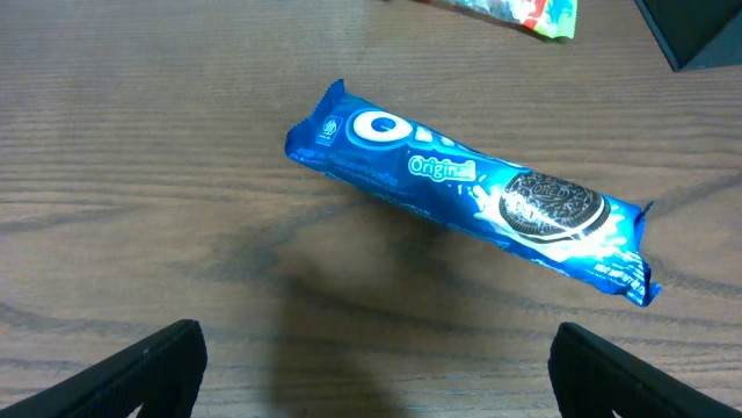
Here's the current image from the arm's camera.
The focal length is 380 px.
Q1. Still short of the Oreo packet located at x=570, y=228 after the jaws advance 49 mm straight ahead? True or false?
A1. True.

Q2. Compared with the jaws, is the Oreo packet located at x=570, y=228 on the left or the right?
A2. Right.

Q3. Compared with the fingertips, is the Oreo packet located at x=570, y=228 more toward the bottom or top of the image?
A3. Top.

